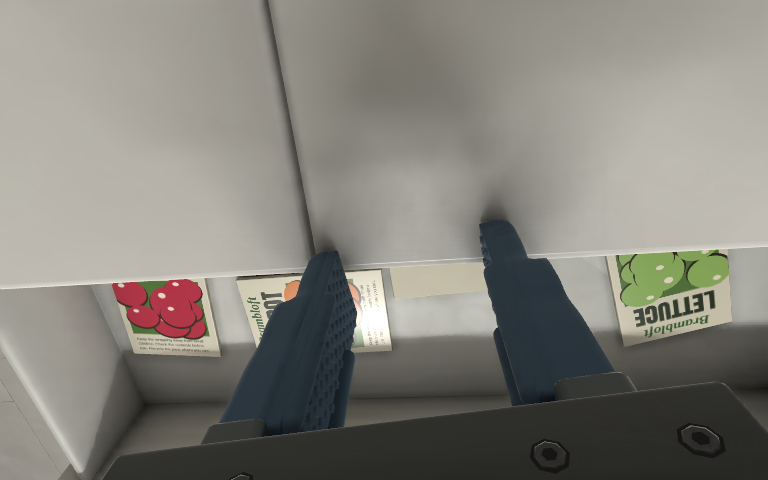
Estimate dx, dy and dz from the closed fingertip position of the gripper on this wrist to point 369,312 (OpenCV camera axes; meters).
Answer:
(-0.022, 0.044, 0.172)

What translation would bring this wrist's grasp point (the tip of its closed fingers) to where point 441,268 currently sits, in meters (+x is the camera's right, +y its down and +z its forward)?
(0.030, 0.009, 0.152)

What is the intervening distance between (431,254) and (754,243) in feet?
0.347

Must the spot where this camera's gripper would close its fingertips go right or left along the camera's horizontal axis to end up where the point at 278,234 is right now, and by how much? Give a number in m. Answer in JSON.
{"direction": "left", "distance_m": 0.048}

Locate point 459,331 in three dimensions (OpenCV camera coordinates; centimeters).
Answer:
(5.8, 7.1, 33.2)

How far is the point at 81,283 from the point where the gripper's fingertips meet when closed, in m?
0.128

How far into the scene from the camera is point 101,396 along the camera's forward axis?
338 millimetres

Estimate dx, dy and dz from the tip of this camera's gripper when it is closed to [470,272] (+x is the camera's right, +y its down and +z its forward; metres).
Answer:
(0.050, 0.012, 0.152)

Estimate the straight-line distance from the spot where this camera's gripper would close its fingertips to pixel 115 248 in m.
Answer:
0.109

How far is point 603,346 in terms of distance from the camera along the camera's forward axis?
330 mm

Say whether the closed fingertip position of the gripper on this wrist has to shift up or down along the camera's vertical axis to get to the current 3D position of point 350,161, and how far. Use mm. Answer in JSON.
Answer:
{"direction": "up", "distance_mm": 36}

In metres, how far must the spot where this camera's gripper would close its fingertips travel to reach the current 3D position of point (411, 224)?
0.018

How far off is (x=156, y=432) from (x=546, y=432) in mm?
392

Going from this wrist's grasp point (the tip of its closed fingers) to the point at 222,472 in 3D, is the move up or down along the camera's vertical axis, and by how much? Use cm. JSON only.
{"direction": "down", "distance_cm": 2.4}

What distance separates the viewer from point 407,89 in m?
0.127

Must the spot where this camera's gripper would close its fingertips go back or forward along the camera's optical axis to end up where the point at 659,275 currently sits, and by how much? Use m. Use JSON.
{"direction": "forward", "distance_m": 0.144}

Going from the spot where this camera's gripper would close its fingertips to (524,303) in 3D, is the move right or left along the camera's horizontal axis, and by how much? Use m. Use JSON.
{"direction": "right", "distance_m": 0.021}

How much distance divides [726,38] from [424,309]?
9.57 inches

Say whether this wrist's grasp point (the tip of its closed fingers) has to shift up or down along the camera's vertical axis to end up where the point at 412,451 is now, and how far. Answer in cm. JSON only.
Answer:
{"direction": "down", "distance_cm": 1.9}

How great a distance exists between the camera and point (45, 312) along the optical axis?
0.294 meters
